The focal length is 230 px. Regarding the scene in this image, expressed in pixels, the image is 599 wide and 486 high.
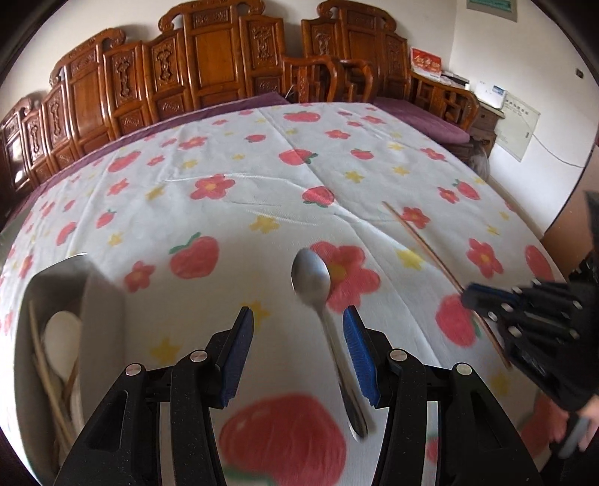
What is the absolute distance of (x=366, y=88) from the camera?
0.576 metres

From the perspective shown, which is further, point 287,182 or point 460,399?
point 287,182

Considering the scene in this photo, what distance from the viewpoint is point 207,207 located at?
0.234 metres

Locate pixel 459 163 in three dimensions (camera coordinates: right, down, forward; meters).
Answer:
(0.310, -0.175, 0.339)

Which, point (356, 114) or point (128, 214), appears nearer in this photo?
point (128, 214)

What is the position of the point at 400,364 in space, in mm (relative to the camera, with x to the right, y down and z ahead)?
(36, 40, 70)

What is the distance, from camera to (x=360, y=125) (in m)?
0.403

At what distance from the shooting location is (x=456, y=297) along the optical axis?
0.169m

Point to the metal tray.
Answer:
(101, 317)

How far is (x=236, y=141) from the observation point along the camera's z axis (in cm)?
34.0

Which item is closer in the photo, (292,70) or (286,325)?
(286,325)

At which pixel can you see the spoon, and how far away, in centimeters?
[314, 288], 17.0 centimeters

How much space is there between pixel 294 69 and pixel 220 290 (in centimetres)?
102.2

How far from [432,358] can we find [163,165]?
418 mm

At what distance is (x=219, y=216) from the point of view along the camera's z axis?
0.225 metres

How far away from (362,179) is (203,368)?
268mm

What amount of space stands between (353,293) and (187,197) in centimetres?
21.5

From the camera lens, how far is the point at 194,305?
16.3 centimetres

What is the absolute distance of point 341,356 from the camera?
14.3 centimetres
